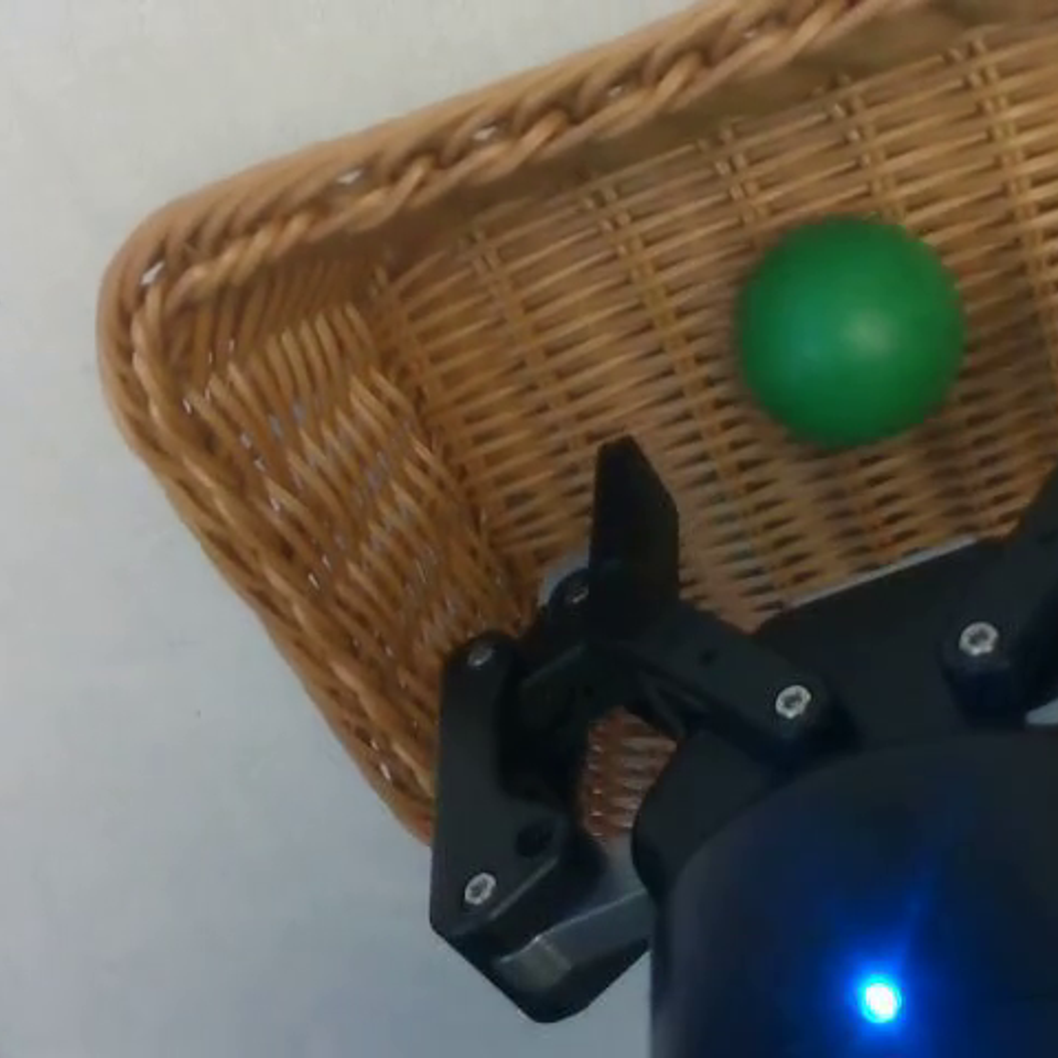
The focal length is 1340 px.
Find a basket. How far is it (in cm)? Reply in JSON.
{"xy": [378, 342], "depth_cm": 28.9}
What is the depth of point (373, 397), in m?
0.29
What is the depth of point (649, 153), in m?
0.26
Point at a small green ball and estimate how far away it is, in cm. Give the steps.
Pixel: (849, 329)
Opposite edges: (828, 219), (872, 441)
Apparent size = √((872 - 828)² + (441 - 219)²) = 226 px
Actual size ≈ 4.4 cm
Depth = focal length × actual size / apparent size = 1340 × 4.4 / 226 = 26.1 cm
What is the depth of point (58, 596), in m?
0.35
